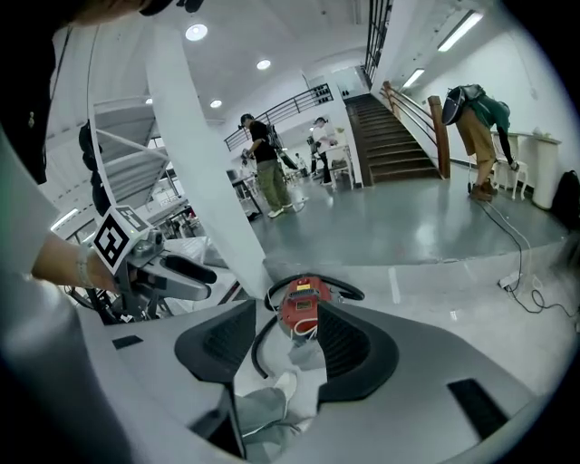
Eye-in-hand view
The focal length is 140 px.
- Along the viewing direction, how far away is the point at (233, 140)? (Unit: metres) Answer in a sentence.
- The distance between the lens and the point at (233, 140) is 5.17m.
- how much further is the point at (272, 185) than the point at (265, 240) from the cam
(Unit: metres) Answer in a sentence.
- In this image, the point at (272, 185) is behind the point at (265, 240) by roughly 0.49m.
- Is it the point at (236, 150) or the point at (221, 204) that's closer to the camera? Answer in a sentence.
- Between the point at (236, 150) and the point at (221, 204), the one closer to the camera is the point at (221, 204).
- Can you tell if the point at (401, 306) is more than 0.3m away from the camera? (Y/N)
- Y.
